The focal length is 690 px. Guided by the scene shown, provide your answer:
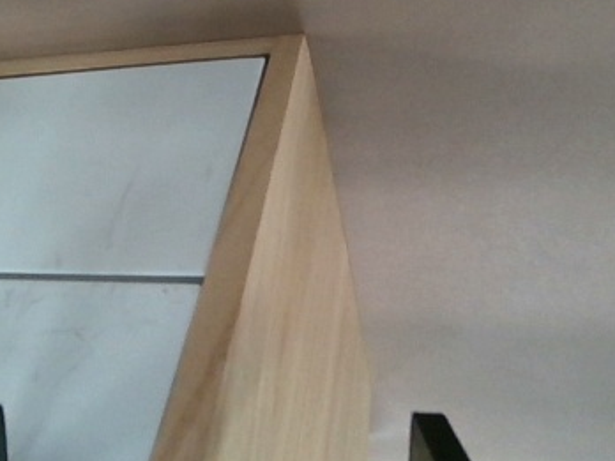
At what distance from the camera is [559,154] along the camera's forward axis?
0.907 feet

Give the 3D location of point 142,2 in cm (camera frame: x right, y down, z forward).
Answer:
(-6.0, -8.3, 24.1)

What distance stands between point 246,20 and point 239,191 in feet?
0.283

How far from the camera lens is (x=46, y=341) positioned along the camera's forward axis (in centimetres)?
16.5

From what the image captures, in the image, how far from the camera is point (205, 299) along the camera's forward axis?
6.50 inches

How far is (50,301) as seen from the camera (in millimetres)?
173

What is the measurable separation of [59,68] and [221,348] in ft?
0.480

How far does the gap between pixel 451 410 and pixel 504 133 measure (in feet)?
0.750

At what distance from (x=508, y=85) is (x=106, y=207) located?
15.2 centimetres

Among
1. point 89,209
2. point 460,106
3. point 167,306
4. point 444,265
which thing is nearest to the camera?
point 167,306

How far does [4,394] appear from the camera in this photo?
0.518ft

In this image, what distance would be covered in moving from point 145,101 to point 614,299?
24.5 cm

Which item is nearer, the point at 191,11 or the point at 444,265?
the point at 191,11

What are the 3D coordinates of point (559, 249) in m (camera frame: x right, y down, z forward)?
(0.113, 0.008, 0.320)

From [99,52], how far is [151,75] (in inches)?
1.49

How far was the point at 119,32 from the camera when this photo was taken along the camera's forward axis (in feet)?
0.826

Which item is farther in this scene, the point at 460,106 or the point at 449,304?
the point at 449,304

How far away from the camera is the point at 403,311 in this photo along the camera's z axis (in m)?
0.369

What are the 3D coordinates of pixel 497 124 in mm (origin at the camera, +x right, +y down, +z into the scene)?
(73, -41, 268)

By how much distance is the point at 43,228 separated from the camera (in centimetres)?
19.0

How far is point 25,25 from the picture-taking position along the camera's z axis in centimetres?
25.3

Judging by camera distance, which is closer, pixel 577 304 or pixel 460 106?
pixel 460 106

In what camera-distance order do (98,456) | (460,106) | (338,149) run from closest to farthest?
(98,456), (460,106), (338,149)
